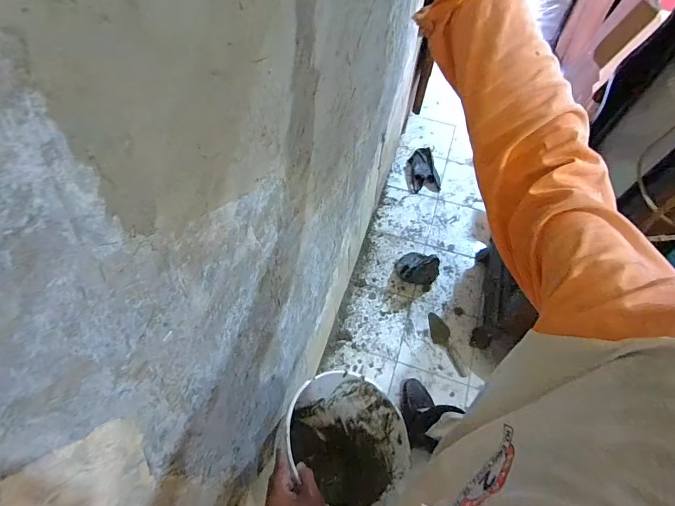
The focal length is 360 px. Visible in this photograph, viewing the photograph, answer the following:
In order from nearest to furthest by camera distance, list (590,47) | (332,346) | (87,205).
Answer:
(87,205) < (332,346) < (590,47)

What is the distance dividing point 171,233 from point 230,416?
397 mm

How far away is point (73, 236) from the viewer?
0.216 metres

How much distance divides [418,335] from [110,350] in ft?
4.817

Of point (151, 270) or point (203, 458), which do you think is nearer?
point (151, 270)

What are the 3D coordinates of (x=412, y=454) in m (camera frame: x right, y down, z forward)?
(0.134, 0.357, 0.641)

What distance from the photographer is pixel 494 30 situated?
32.5 cm

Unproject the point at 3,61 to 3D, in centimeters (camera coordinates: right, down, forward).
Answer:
(-14.6, -8.3, 15.8)

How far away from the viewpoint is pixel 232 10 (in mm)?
297

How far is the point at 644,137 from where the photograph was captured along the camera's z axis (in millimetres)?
825

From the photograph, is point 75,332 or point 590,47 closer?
point 75,332

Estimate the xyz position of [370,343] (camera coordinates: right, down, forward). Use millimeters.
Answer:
(146, 398, 1586)

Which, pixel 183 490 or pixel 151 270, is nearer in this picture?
pixel 151 270

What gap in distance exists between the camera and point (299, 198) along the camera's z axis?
2.038 ft

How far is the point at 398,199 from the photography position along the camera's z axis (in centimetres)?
199.3

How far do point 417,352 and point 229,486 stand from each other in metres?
1.045

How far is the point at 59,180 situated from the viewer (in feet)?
0.649

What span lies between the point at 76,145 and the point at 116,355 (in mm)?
160

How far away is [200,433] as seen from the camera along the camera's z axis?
47.7 centimetres

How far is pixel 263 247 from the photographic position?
0.515 meters

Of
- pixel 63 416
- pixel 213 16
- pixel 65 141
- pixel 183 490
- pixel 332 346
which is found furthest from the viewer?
pixel 332 346

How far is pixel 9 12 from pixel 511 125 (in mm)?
357

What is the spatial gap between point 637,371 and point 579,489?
77 mm
